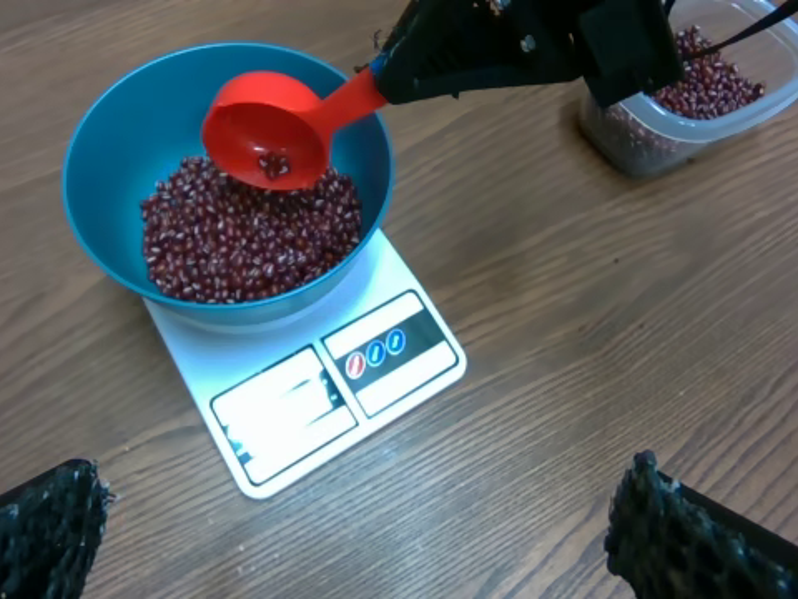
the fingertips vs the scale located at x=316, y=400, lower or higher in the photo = lower
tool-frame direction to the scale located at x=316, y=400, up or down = down
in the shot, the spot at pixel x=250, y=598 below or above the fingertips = below
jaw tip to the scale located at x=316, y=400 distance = 22.0 cm
